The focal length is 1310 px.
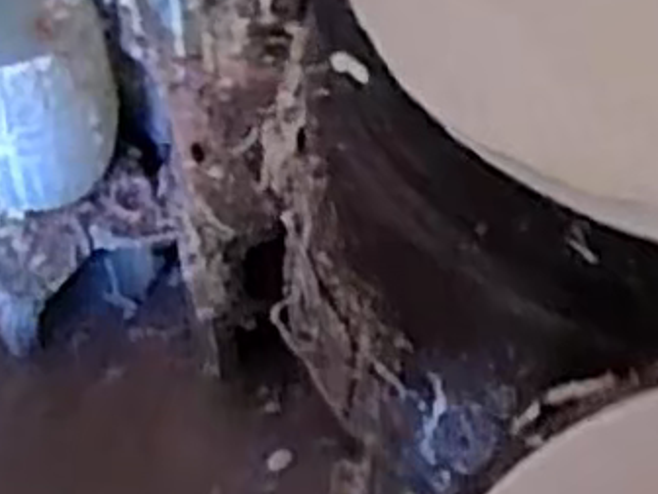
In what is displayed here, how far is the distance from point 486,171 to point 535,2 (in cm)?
26.5

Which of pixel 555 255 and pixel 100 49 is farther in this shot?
pixel 100 49

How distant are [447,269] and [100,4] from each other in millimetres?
600

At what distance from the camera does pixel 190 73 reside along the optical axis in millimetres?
1186

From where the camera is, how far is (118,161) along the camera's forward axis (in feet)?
4.596

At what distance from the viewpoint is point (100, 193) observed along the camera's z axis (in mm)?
1379

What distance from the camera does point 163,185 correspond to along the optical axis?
1.368 meters

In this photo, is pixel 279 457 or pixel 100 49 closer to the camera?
pixel 100 49

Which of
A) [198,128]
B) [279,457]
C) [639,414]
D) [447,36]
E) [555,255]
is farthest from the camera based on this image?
[279,457]

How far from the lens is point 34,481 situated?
4.840 ft

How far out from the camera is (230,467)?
1.460 meters

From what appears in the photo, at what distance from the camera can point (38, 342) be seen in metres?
1.517

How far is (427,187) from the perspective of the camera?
25.67 inches

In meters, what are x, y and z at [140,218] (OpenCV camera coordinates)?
(-0.198, -0.030, 1.368)

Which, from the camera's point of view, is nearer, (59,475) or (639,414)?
(639,414)

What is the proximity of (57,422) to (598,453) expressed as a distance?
3.466ft

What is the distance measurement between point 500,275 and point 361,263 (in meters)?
0.130

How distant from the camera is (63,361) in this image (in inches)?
59.76

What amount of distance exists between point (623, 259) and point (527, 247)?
4.9cm

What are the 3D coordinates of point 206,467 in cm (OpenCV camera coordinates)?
(-13.8, 24.9, 146.4)

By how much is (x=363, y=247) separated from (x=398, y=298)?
4.4cm

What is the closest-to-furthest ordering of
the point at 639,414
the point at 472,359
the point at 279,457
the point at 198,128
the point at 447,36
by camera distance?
the point at 639,414 < the point at 472,359 < the point at 447,36 < the point at 198,128 < the point at 279,457

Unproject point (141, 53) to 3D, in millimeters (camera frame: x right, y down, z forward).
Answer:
(-171, -175, 1197)
